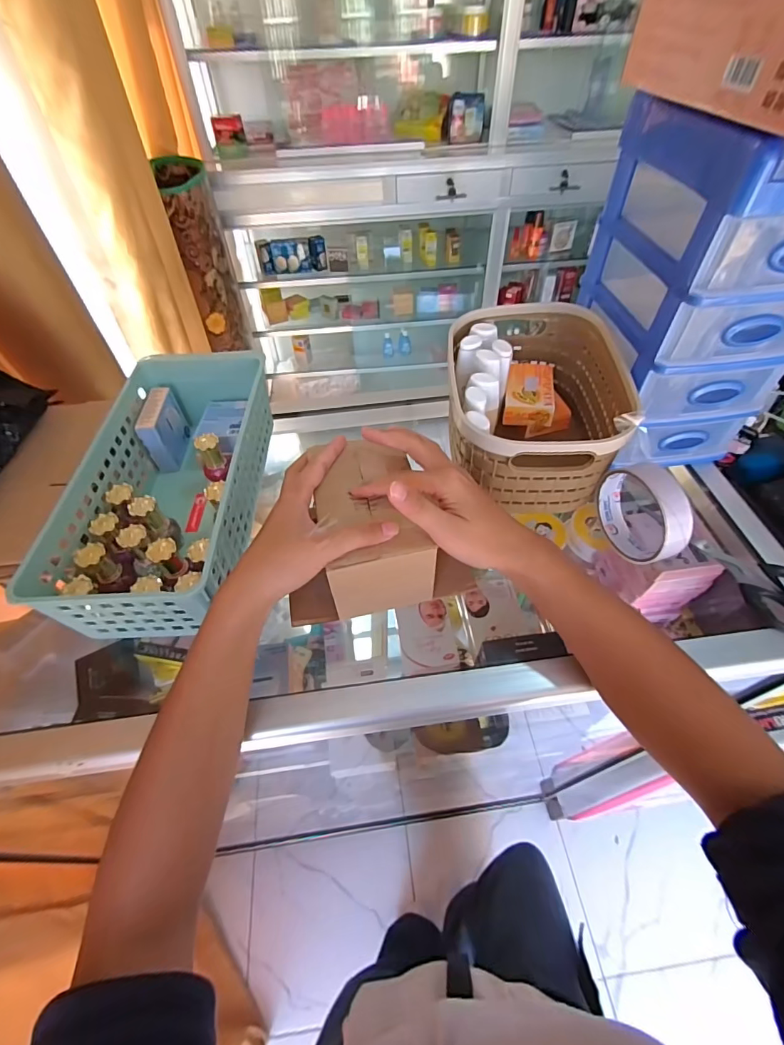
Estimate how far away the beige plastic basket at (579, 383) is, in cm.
45.6
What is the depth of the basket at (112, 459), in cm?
42.1
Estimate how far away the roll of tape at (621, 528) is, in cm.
38.2
